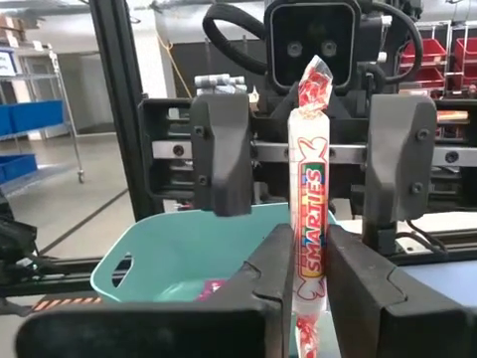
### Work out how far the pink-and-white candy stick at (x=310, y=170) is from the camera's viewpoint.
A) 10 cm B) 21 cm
A

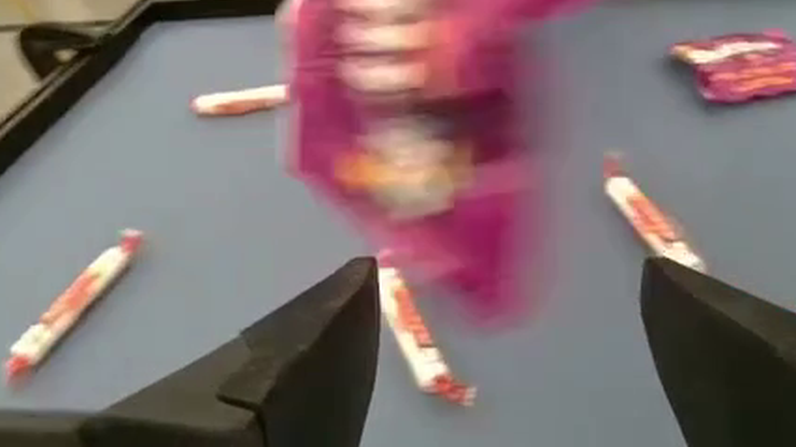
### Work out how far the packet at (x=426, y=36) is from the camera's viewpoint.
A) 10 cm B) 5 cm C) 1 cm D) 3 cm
A

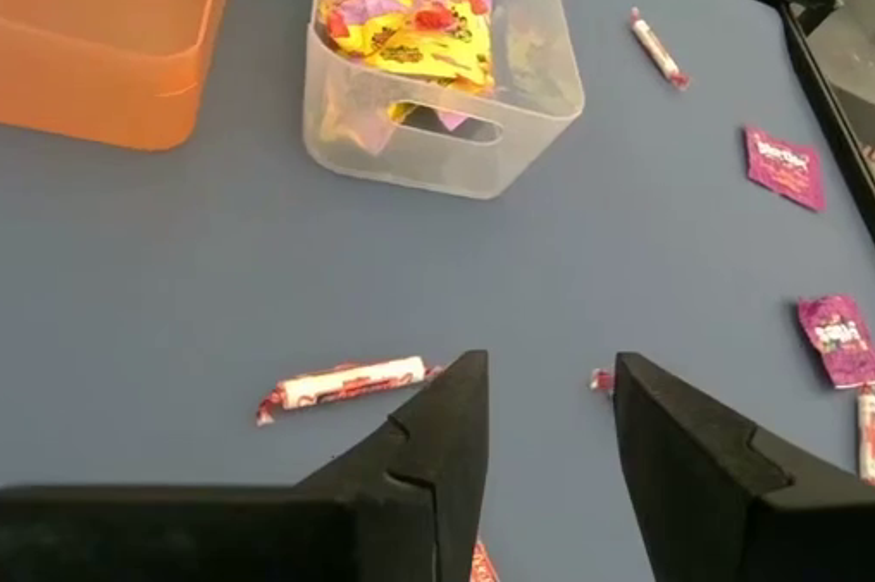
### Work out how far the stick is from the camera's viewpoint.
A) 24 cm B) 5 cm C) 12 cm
A

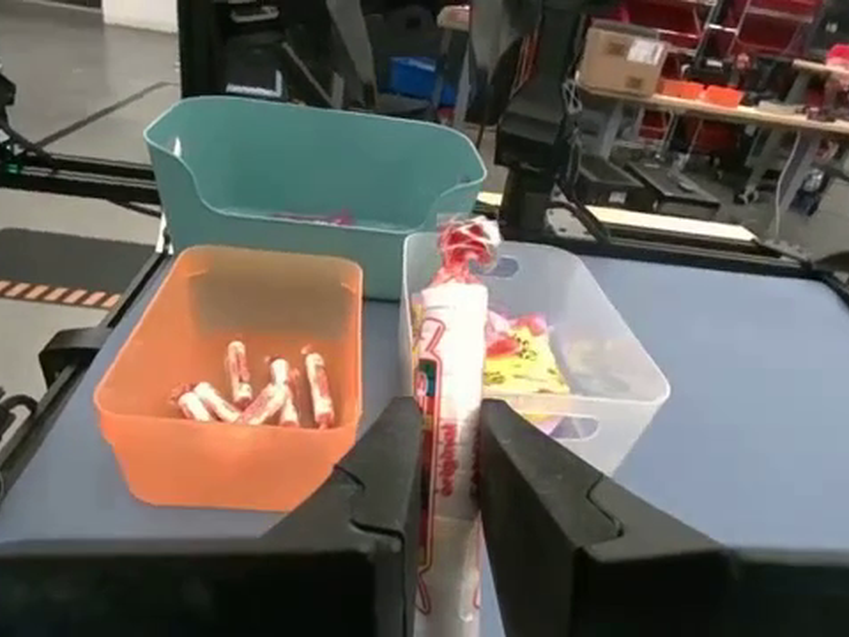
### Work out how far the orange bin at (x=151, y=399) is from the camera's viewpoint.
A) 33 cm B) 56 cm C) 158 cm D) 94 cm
A

